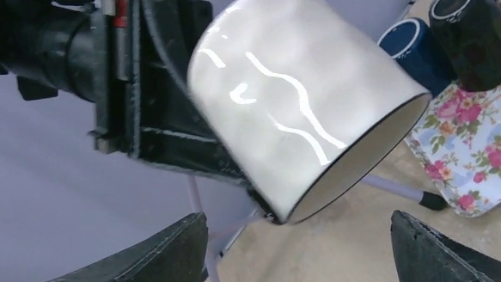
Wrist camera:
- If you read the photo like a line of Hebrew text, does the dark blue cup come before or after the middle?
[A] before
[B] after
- [A] before
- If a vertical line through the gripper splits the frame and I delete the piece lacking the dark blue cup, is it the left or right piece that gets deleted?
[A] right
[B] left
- [B] left
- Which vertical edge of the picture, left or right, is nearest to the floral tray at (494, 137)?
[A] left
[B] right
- [B] right
